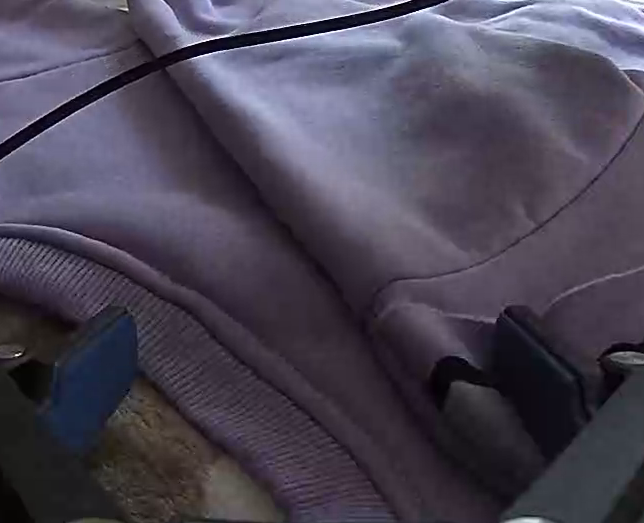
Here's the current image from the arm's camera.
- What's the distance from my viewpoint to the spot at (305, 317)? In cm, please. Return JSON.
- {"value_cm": 17.6}
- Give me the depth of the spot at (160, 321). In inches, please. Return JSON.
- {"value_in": 7.1}
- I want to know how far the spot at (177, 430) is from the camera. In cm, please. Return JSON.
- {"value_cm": 16.0}
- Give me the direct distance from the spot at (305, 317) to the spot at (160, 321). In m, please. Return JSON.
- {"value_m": 0.036}
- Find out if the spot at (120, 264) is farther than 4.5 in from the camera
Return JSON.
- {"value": true}
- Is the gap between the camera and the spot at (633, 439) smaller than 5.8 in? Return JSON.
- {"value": true}
